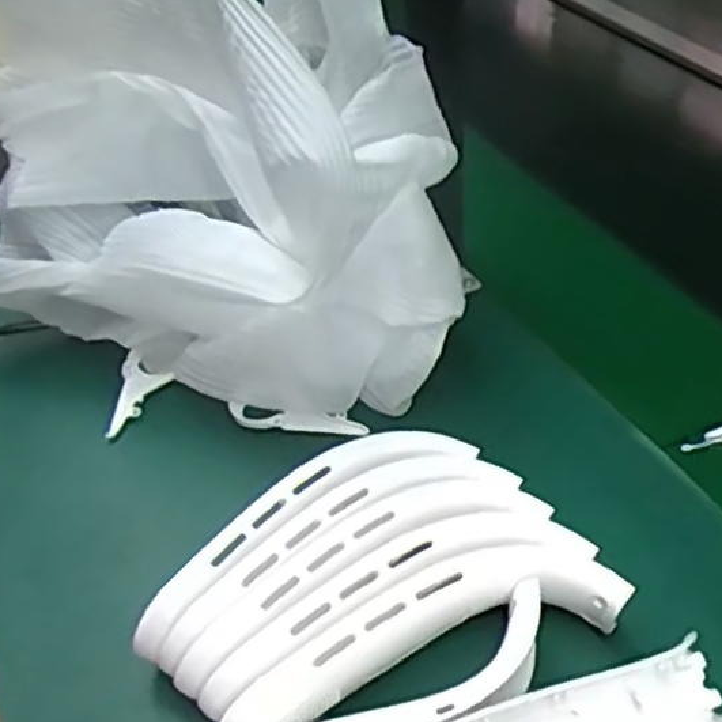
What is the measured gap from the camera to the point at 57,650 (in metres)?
0.514

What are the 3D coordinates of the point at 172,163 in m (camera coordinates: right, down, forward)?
(-0.148, -0.155, 0.729)

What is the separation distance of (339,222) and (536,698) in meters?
0.252

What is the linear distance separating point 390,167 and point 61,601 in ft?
1.021

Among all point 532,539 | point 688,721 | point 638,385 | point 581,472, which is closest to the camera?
point 688,721

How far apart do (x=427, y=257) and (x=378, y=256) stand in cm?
3.8

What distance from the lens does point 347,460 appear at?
1.667 feet

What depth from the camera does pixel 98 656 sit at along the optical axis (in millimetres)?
495

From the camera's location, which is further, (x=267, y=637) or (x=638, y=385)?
(x=638, y=385)

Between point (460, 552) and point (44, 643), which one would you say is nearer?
point (460, 552)

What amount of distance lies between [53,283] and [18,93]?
0.454 feet

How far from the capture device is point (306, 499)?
0.490 m

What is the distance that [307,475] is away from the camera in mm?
500

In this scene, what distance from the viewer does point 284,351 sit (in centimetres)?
60.3

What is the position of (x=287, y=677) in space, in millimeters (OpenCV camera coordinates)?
(-33, 142, 417)

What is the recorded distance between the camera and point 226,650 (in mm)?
431

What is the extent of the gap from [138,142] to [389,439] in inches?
12.81

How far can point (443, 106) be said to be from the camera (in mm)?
592

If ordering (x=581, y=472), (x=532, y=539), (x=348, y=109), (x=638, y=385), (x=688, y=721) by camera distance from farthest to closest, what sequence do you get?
(x=638, y=385) > (x=348, y=109) > (x=581, y=472) > (x=532, y=539) > (x=688, y=721)

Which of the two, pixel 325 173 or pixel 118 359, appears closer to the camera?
pixel 325 173

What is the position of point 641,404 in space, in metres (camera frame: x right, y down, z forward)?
(0.307, 0.048, 0.984)

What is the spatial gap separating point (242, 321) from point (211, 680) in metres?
0.227

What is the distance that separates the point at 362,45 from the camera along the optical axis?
0.580m
